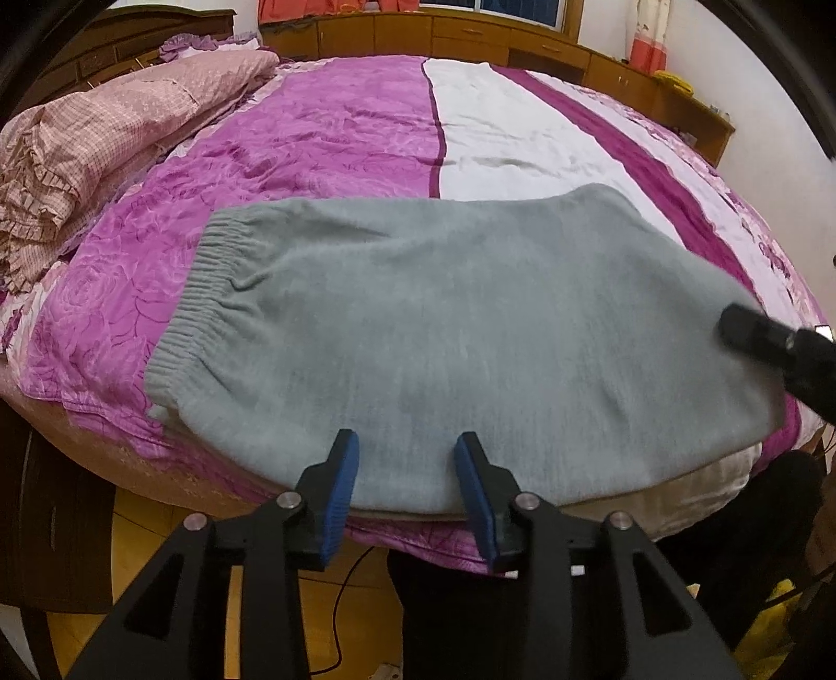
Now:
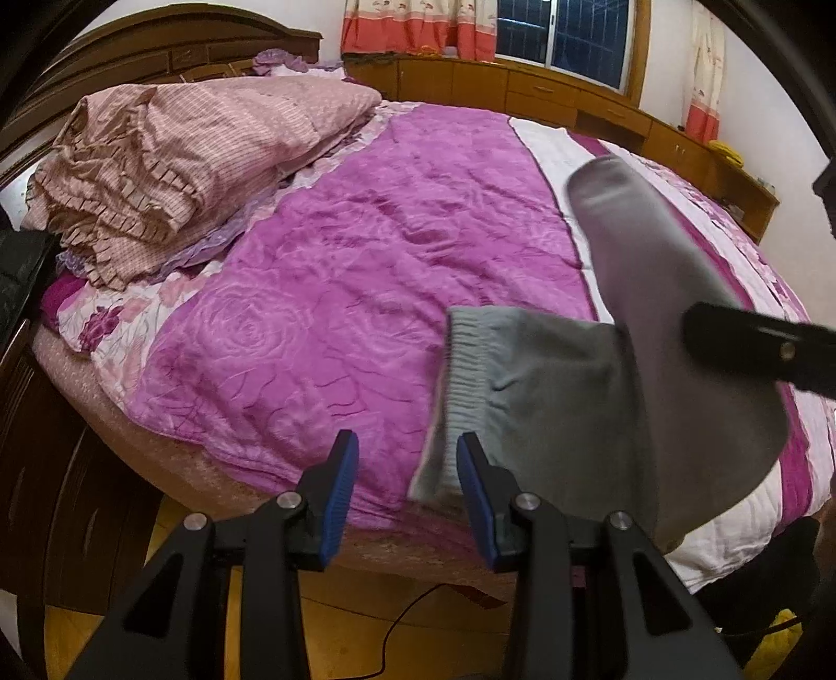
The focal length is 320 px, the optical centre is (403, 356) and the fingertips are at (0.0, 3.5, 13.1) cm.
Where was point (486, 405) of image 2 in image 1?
[217, 306]
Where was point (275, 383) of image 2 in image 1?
[88, 329]
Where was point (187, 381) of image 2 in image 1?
[49, 348]
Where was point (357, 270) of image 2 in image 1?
[186, 216]
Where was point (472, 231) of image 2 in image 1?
[301, 150]
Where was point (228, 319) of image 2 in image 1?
[72, 286]
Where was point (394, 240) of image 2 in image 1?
[230, 180]
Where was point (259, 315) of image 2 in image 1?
[96, 277]
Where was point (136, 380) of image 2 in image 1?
[25, 359]
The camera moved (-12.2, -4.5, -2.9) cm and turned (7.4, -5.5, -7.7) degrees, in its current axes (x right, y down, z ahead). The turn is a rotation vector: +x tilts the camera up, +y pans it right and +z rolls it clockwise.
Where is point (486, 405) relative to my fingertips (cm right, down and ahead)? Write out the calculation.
Match in image 1: (217, 306)
Lens distortion: too large to triangulate
Depth by eye: about 17.2 cm
Right of the camera: about 4.6 cm
Down from the camera: about 2.7 cm
From the fingertips = (right, down, depth) - fingertips = (4.6, 2.7, 17.2) - (0.0, 3.5, 13.1) = (4.6, -0.8, 4.1) cm
Between the fingers? no
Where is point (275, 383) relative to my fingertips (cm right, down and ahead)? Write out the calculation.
Match in image 1: (88, 329)
Lens distortion: too large to triangulate
Depth by eye: about 19.5 cm
Right of the camera: about -8.3 cm
Down from the camera: about 1.7 cm
From the fingertips = (right, down, depth) - fingertips = (-8.3, 1.7, 19.5) - (0.0, 3.5, 13.1) = (-8.3, -1.8, 6.4) cm
Between the fingers? no
